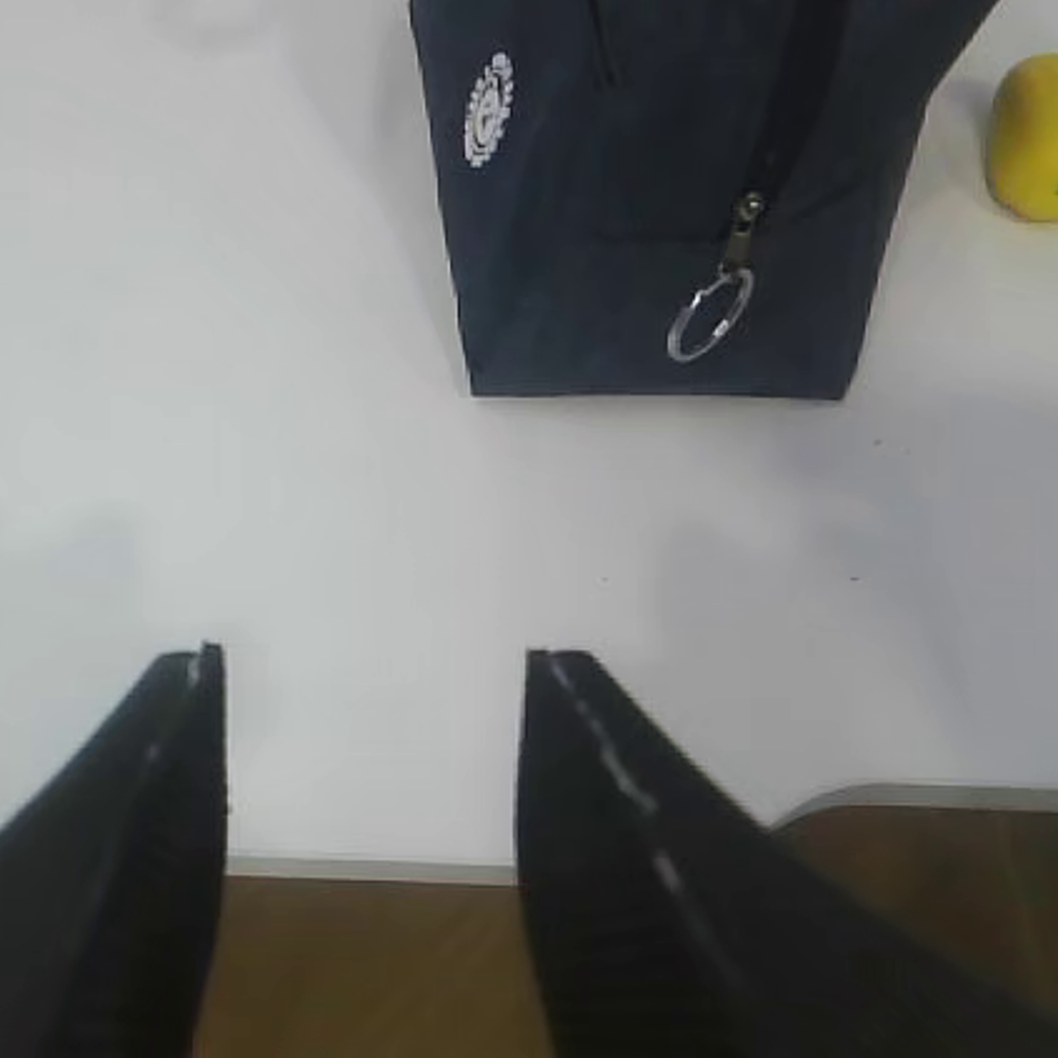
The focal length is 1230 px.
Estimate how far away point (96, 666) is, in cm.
39.3
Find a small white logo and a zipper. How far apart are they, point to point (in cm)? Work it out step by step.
Small white logo: pixel (496, 88), depth ≈ 41.0 cm
Zipper: pixel (814, 43), depth ≈ 32.2 cm
Gap across the image ≈ 7.3 cm
Depth gap = 41.0 − 32.2 = 8.8 cm
Straight-line distance = √(gap across the image² + depth gap²) = √(7.3² + 8.8²) = 11.4 cm
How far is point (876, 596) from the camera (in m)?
0.390
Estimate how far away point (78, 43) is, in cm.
56.6
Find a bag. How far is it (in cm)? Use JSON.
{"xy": [686, 56], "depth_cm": 32.5}
